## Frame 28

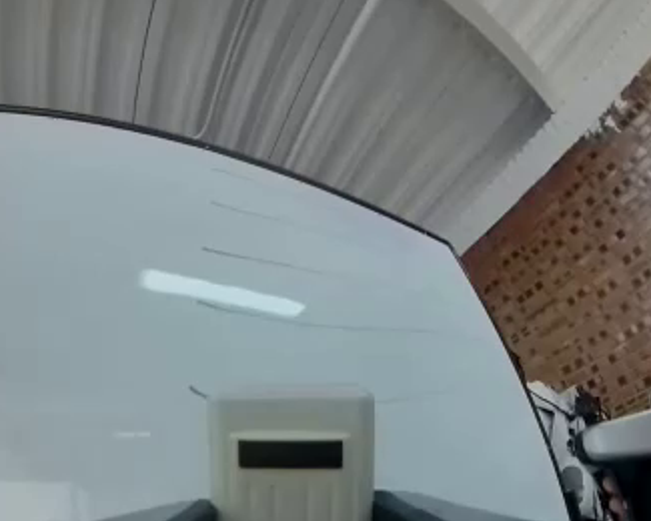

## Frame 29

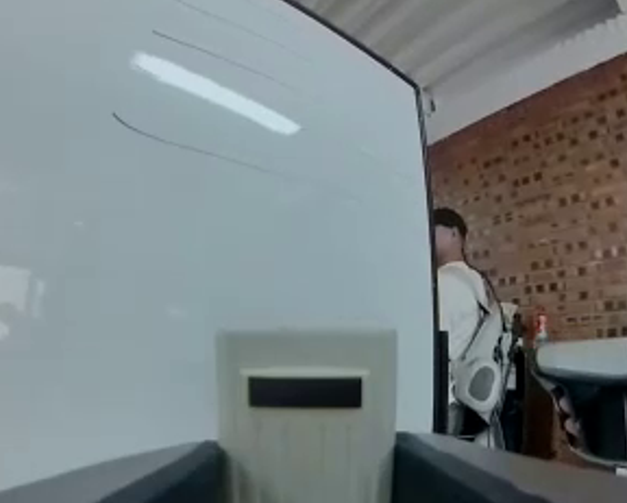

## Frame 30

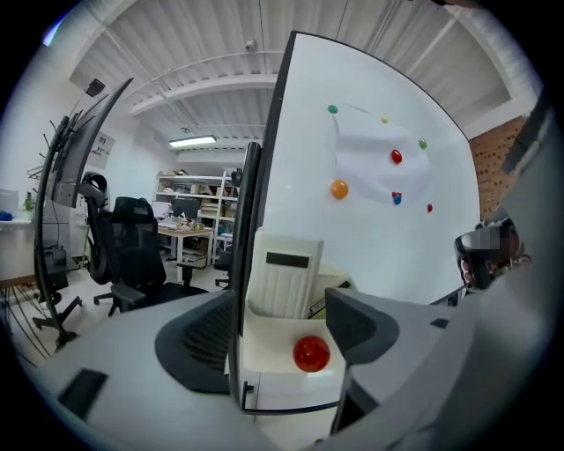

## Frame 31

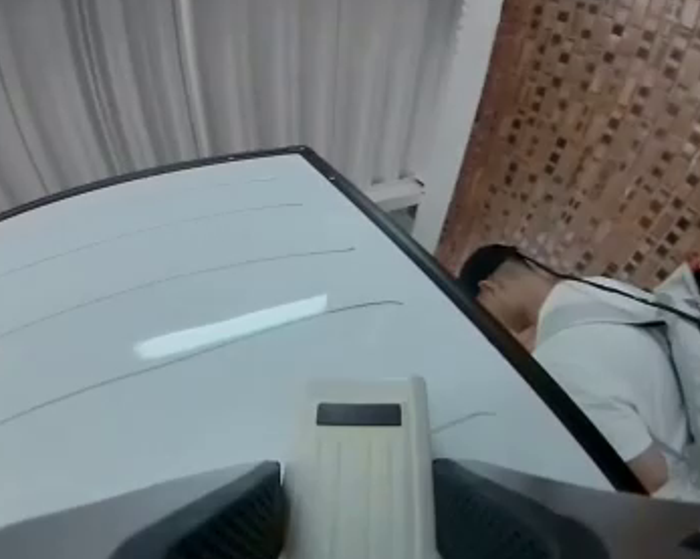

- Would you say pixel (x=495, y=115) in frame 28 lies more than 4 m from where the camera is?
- no
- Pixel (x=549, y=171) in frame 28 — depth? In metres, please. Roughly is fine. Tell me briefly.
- Roughly 1.8 m.
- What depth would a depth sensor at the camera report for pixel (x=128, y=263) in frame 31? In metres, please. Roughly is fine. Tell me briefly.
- Around 0.2 m.
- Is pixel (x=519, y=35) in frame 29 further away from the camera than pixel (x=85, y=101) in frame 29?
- yes
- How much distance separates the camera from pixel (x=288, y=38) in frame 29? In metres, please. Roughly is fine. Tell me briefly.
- 0.6 m or so.
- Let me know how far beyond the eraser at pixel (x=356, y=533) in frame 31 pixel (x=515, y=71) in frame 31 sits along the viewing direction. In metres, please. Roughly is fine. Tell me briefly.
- Approximately 1.2 m.
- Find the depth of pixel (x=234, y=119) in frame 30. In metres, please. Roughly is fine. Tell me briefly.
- About 2.2 m from the camera.
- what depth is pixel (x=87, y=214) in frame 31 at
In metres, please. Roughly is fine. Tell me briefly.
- 0.3 m.
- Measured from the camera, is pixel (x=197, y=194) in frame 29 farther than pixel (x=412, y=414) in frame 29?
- no
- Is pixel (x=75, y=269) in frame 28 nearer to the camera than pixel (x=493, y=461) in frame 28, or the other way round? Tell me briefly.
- Pixel (x=75, y=269) in frame 28 is in front.
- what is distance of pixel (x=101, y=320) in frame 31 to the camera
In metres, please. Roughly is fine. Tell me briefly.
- It's roughly 0.2 m from the lens.
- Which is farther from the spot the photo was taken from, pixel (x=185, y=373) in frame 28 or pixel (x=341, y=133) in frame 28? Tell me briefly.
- Pixel (x=341, y=133) in frame 28, by depth.
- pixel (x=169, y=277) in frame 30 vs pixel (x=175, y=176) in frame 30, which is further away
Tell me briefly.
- Pixel (x=175, y=176) in frame 30 sits farther back.
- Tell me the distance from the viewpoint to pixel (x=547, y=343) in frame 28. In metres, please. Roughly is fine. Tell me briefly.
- Close to 1.6 m.
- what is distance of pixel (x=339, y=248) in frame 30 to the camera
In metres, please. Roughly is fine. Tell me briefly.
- Looks like 0.2 m.
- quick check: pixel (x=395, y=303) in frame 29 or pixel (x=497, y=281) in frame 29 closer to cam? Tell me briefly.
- Pixel (x=395, y=303) in frame 29 is the nearer one.
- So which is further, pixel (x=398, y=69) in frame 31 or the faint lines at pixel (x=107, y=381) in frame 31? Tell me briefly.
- Pixel (x=398, y=69) in frame 31 sits farther back.
